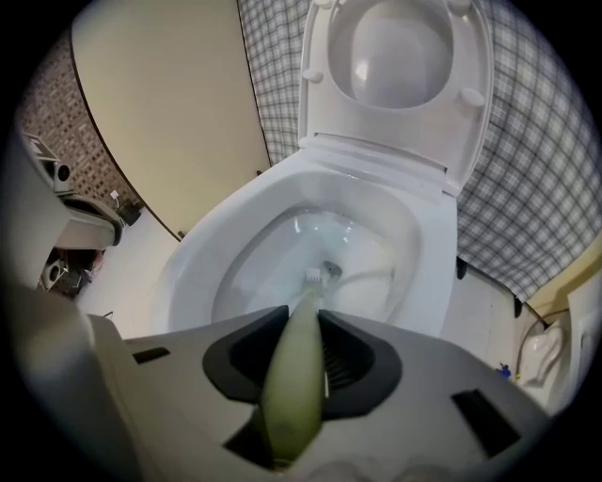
> Estimate the camera's range to the spot at (180, 276). Use a full sentence.
In this image, the depth of the spot at (180, 276) is roughly 15.0 centimeters.
> Any idea how far the spot at (404, 161) is from the spot at (396, 125)? Use a full sentence.
The spot at (404, 161) and the spot at (396, 125) are 6.8 centimeters apart.
> Does the spot at (404, 161) or the spot at (202, 302) sit farther from the camera? Use a full sentence.
Between the spot at (404, 161) and the spot at (202, 302), the object deeper in the scene is the spot at (404, 161).
> Which sits further from the lens, the spot at (337, 193) or the spot at (302, 263)? Use a full sentence.
Measured from the camera, the farther of the spot at (302, 263) and the spot at (337, 193) is the spot at (302, 263).
> Is the separation between the spot at (357, 262) and the camera under 60 centimeters?
Yes
> Along the viewing direction, how far away is the spot at (396, 125)? Use a full sentence.
Relative to the camera, the spot at (396, 125) sits at a depth of 18.7 centimeters.
> how far apart the spot at (302, 263) and the spot at (337, 193)
Use a full sentence.
The 3D distance between the spot at (302, 263) and the spot at (337, 193) comes to 20.9 centimeters.
